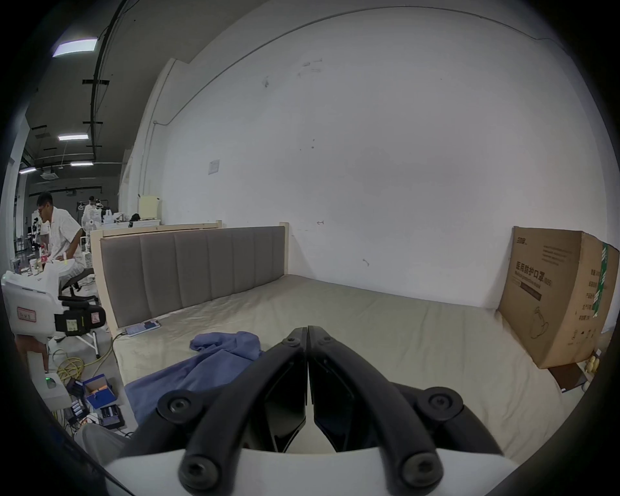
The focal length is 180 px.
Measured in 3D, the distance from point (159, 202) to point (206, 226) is 2.47 m.
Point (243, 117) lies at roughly 1.51 m from the camera.
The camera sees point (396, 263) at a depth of 1.02 m.
